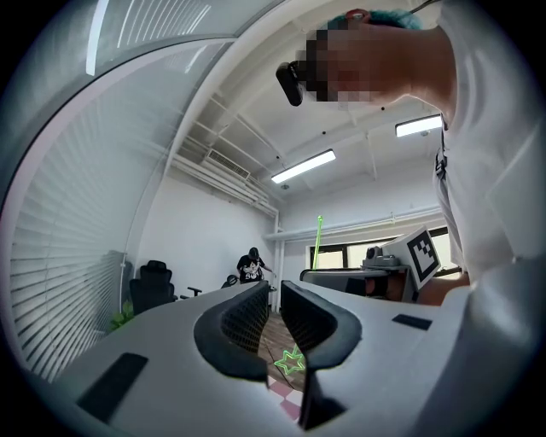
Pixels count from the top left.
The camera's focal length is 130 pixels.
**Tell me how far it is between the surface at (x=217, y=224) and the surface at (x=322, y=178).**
Best guess: 270.9 centimeters.

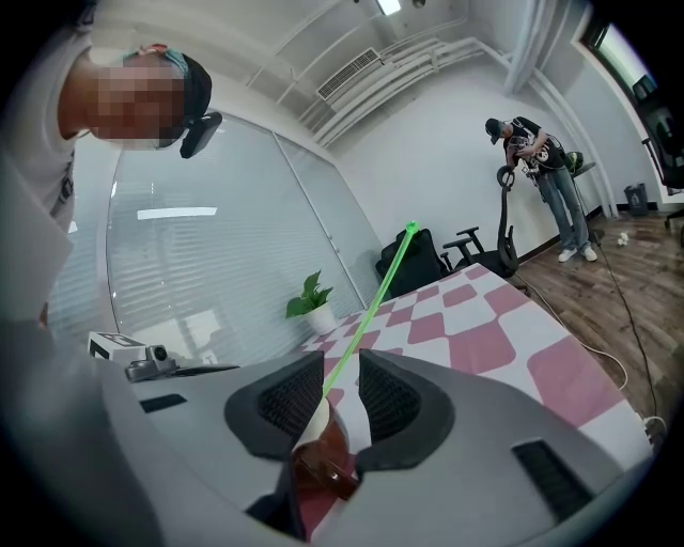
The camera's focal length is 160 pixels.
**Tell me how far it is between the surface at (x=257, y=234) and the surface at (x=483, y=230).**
Best guess: 220.2 centimeters.

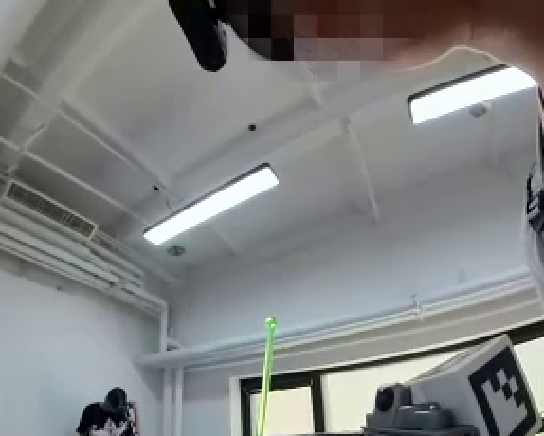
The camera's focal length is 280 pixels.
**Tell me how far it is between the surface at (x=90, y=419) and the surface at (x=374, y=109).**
Best guess: 344.3 centimeters.

